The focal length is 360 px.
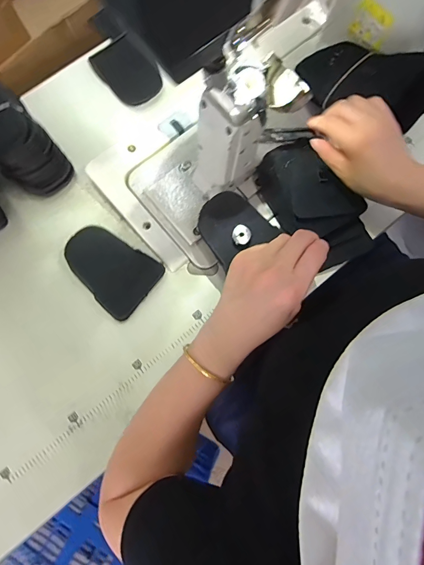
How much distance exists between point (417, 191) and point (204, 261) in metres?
0.26

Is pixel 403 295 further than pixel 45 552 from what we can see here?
No

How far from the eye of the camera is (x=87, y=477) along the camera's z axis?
42.6cm

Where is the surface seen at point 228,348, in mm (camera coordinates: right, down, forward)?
(15, 61, 332)

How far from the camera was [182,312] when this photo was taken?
47.3 cm

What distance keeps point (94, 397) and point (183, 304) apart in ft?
0.53

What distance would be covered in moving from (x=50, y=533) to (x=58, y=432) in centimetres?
66.0

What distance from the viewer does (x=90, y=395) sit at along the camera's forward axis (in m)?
0.45

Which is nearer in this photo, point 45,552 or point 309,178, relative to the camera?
point 309,178

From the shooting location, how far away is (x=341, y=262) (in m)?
0.47

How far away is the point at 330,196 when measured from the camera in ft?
1.53

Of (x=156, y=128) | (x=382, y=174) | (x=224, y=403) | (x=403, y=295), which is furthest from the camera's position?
(x=403, y=295)

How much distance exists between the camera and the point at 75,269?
1.614 ft

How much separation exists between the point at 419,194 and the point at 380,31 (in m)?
0.25

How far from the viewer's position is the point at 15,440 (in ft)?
1.45

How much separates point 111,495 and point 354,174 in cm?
41.5

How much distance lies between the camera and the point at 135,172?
50.8 cm

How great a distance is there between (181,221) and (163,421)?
10.24 inches

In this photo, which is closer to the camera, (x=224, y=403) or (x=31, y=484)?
(x=31, y=484)

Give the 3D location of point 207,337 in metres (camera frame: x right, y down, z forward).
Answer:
(-0.004, 0.052, 0.334)

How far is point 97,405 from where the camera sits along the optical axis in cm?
44.6

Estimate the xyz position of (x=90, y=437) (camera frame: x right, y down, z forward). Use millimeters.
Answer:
(-148, 189, 436)

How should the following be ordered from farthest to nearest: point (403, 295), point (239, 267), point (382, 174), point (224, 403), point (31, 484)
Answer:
point (403, 295), point (224, 403), point (31, 484), point (382, 174), point (239, 267)
